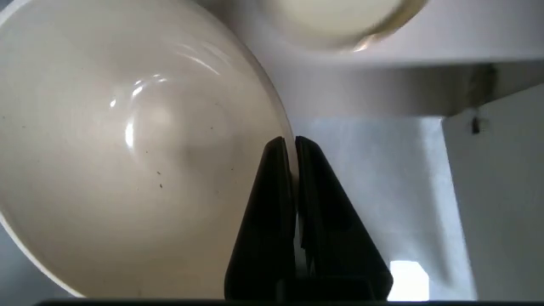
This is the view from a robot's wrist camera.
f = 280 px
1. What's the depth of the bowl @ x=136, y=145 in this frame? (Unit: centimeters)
17.4
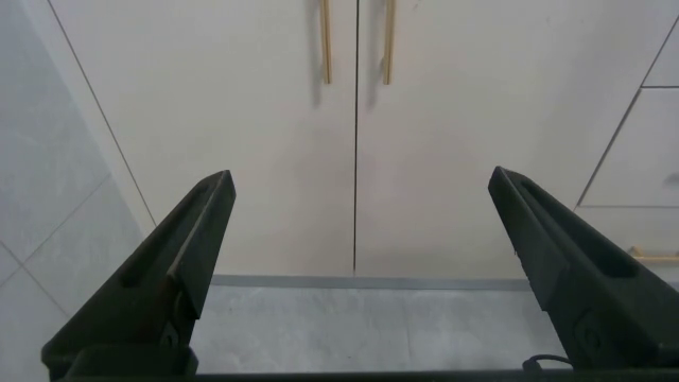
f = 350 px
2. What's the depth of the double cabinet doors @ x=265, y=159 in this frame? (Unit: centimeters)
58.4
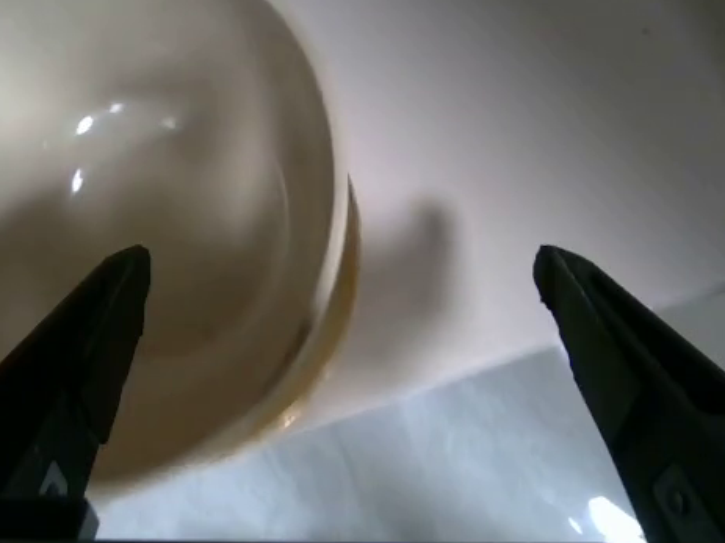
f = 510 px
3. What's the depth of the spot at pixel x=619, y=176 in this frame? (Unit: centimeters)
20.0
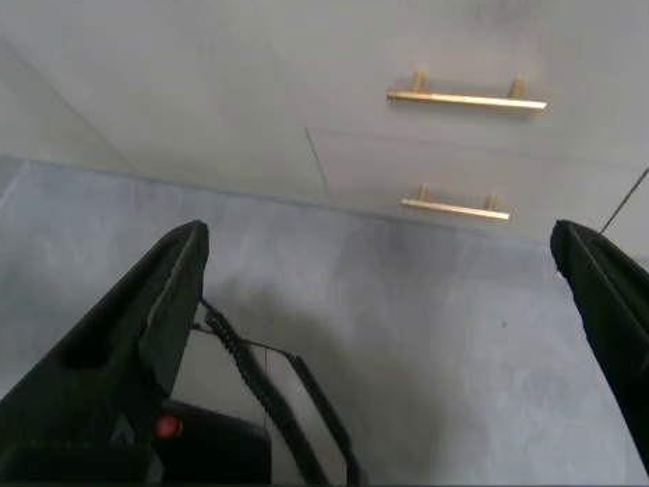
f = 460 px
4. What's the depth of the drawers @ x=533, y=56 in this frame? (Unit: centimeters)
38.2
